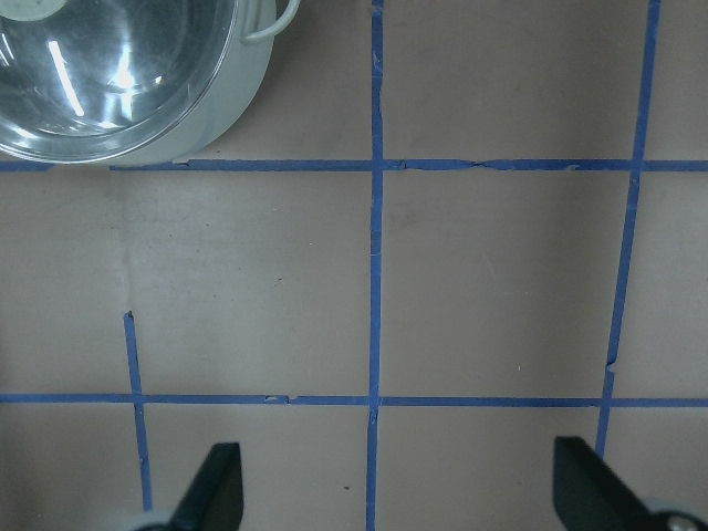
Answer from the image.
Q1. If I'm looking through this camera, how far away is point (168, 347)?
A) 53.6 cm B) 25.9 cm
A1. A

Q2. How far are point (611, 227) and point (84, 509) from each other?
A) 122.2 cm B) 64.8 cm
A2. B

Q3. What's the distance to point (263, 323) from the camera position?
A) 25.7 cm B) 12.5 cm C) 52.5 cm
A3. C

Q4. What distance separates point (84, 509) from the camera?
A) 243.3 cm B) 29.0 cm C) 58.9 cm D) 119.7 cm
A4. C

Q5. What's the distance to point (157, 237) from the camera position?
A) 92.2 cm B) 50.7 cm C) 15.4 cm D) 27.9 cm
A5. B

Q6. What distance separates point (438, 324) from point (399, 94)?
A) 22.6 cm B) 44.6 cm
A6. A

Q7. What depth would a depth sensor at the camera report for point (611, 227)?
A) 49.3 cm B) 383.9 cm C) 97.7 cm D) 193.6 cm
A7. A

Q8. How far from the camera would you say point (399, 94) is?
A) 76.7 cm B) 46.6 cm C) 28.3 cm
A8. B

